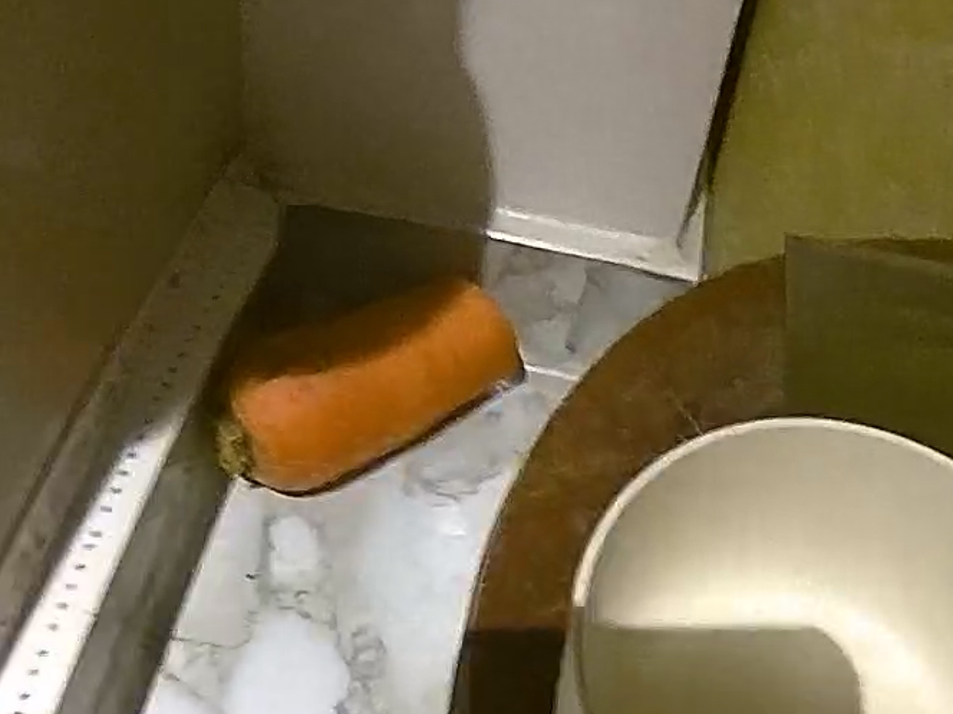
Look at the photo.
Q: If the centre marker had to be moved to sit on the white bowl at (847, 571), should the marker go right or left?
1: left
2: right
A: 2
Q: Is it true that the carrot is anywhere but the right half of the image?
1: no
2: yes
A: 2
